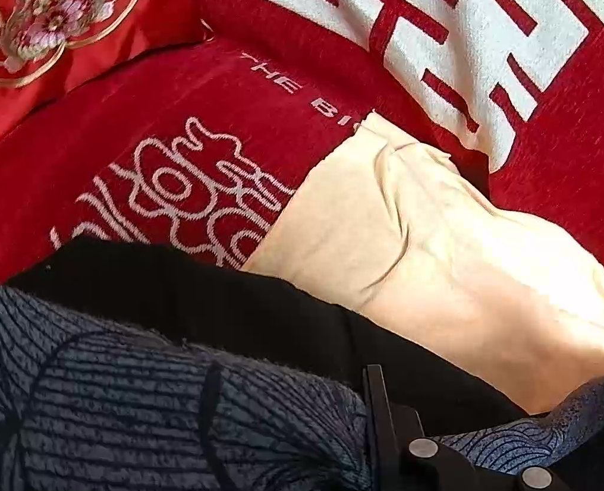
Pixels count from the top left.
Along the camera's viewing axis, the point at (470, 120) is 30.1 centimeters out.
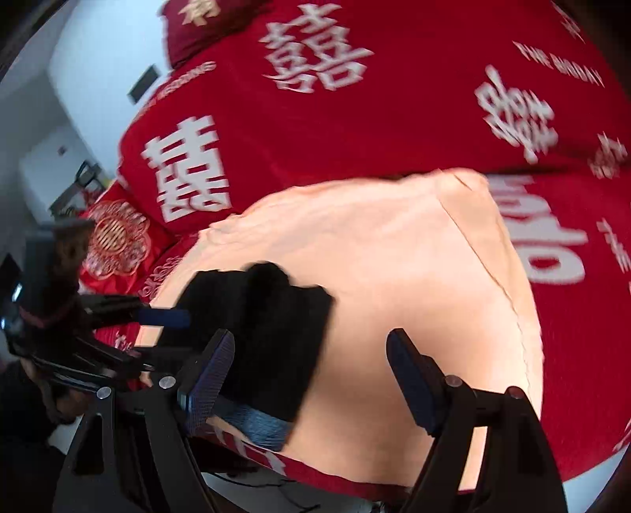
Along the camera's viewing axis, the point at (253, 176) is 62.0 centimeters out.
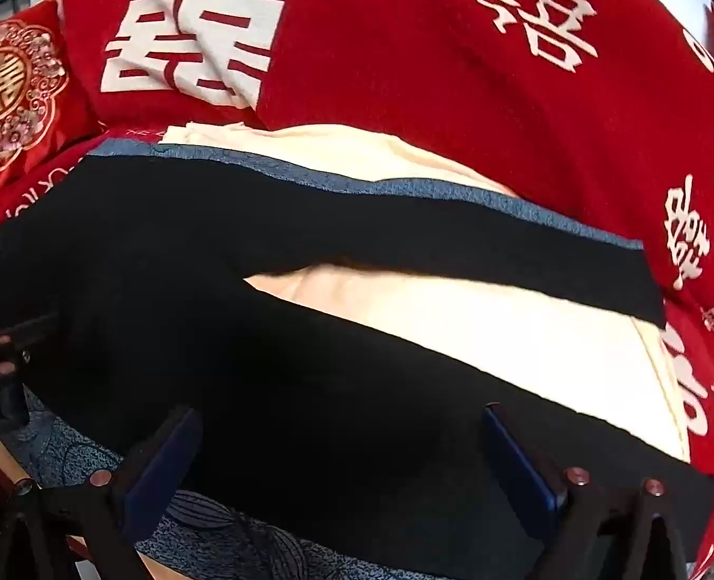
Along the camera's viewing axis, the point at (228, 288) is 20.9 centimeters out.
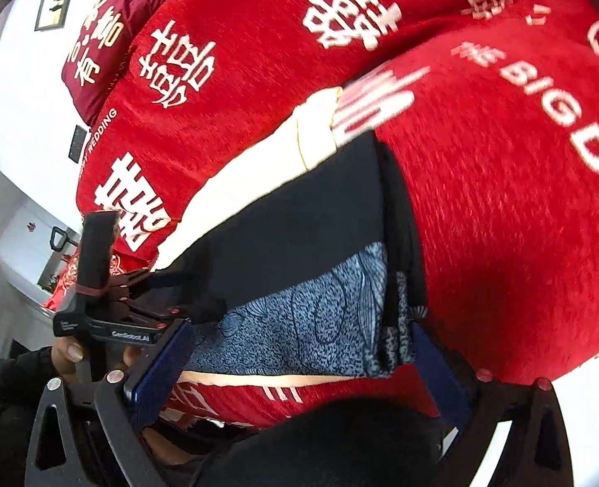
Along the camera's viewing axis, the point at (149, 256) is 92.2 centimeters out.
